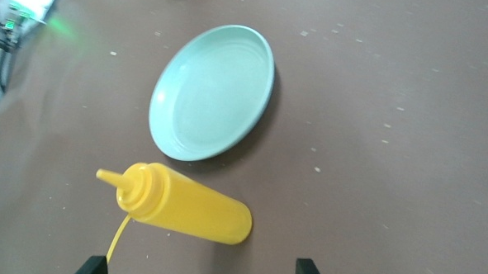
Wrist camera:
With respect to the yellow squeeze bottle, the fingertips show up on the right side of the frame.
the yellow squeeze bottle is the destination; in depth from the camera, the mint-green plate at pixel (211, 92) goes closer
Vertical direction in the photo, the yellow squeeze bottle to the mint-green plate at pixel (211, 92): up.
